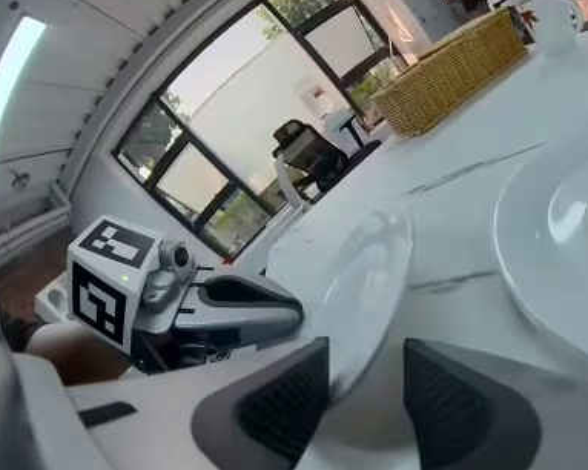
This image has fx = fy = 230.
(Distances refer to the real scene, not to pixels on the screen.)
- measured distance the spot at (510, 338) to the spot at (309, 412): 93 mm
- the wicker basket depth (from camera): 258 mm
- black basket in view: nope
